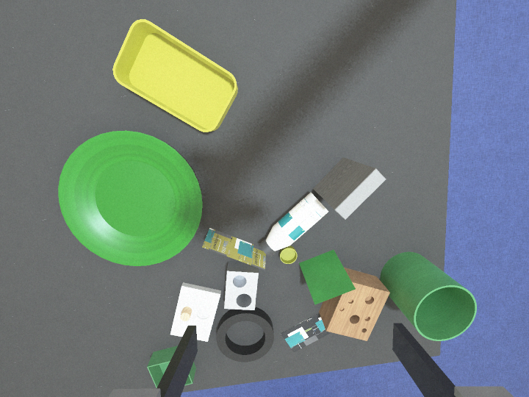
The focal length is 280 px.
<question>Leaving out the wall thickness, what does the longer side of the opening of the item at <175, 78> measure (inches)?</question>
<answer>6.0 in.</answer>
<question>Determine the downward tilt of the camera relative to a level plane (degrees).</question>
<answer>75 degrees.</answer>
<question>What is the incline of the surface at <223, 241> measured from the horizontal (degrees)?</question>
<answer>77 degrees.</answer>
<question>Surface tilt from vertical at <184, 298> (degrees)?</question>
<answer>90 degrees.</answer>
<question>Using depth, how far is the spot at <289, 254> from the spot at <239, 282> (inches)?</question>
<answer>4.1 in.</answer>
